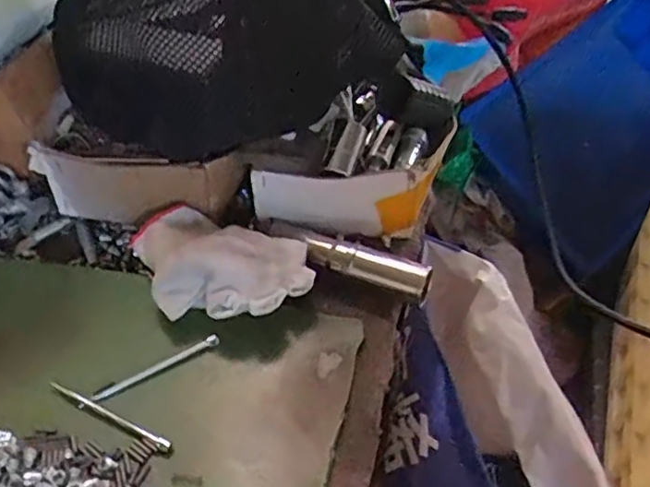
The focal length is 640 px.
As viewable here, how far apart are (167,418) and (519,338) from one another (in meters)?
0.372

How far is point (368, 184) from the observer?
0.451 meters

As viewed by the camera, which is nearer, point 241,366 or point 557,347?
point 241,366

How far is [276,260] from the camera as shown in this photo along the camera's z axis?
42.0cm

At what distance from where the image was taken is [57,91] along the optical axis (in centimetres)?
49.5

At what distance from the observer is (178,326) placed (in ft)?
1.370

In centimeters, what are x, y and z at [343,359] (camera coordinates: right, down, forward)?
(1.1, 7.3, 40.3)

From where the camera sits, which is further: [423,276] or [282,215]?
[282,215]

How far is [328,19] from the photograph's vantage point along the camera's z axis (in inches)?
18.30

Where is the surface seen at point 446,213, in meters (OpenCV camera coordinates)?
(0.183, -0.045, 0.953)

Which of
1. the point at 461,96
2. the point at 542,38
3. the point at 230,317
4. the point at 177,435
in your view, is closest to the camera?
the point at 177,435

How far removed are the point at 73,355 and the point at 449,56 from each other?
0.535m

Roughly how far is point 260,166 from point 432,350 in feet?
0.912

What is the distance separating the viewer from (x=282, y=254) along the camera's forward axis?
0.425 metres

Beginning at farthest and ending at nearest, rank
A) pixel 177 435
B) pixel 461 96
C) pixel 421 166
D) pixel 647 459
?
1. pixel 461 96
2. pixel 647 459
3. pixel 421 166
4. pixel 177 435

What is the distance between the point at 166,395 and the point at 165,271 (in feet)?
0.260

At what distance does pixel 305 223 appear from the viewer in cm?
48.0

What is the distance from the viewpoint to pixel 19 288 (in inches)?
17.33

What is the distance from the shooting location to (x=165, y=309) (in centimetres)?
41.7

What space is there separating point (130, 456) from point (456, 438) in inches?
13.60

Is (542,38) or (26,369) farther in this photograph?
(542,38)

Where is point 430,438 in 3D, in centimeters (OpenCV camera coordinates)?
(10.2, 18.8, 61.0)

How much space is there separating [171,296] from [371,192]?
15.7cm
